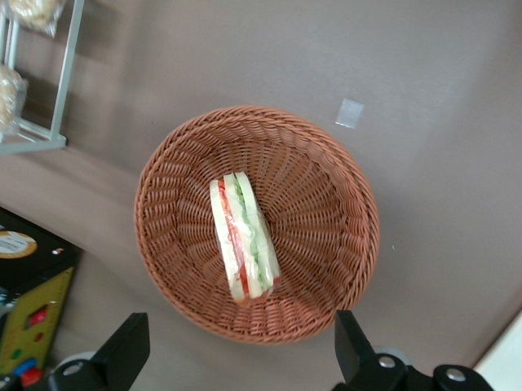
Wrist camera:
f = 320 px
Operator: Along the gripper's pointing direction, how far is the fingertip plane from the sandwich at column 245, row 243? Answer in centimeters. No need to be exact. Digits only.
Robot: 17
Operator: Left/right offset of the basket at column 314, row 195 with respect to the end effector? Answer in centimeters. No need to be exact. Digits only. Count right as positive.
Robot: 8
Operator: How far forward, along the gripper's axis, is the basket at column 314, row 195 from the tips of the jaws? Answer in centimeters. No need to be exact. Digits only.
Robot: 24
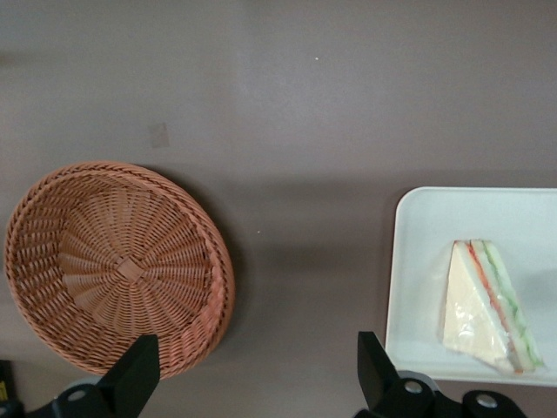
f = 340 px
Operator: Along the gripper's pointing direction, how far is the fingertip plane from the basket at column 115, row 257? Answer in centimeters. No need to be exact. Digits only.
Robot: 29
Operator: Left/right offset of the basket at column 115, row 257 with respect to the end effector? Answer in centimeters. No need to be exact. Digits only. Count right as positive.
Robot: -21
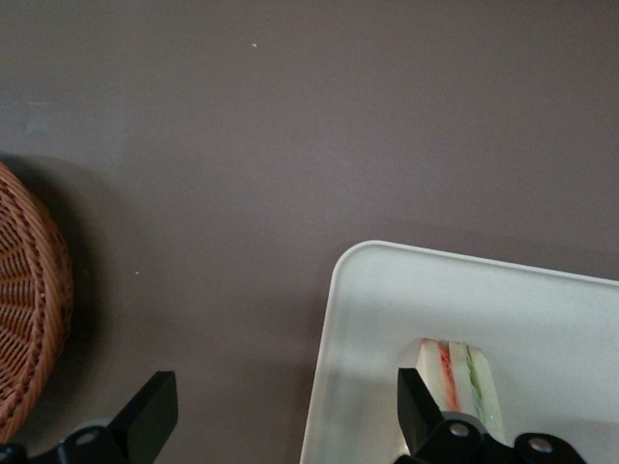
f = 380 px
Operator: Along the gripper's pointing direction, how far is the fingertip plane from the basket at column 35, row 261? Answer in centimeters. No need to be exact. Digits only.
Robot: 12
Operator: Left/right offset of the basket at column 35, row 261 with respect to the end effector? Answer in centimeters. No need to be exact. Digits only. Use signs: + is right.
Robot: -20
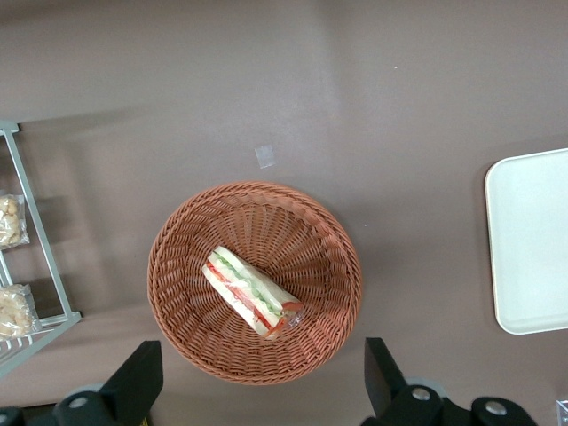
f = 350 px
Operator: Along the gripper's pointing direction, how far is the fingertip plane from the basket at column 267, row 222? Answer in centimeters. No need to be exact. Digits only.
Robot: 34
